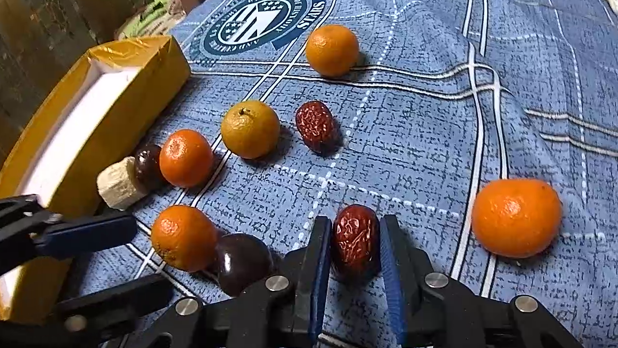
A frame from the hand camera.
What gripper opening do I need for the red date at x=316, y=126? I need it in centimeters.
1.9 cm.

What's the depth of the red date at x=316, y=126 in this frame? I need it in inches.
6.1 in.

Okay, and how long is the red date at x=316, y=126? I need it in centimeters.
3.0 cm.

